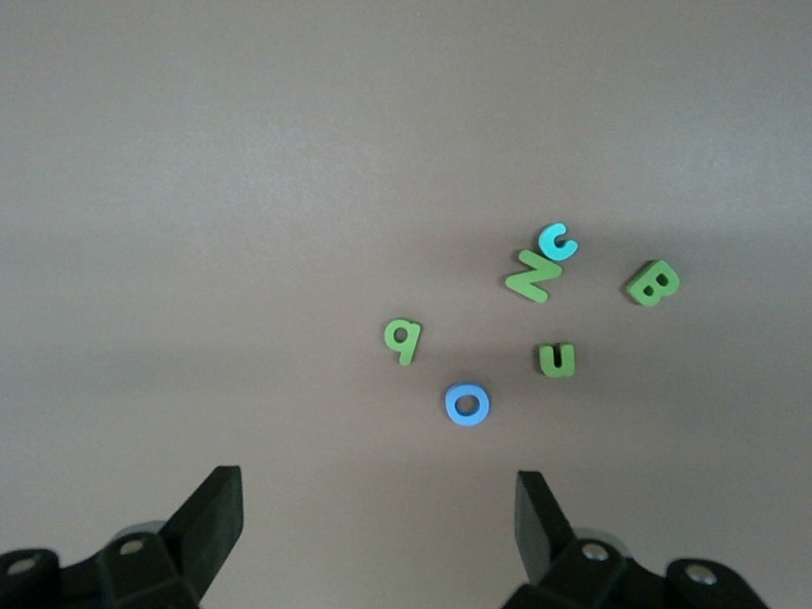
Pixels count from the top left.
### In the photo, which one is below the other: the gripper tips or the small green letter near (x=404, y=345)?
The gripper tips.

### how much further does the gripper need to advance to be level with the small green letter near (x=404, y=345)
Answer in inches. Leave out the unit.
7.8

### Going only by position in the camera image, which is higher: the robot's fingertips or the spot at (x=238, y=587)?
The robot's fingertips.

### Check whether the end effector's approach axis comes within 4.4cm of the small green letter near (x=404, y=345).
Yes.

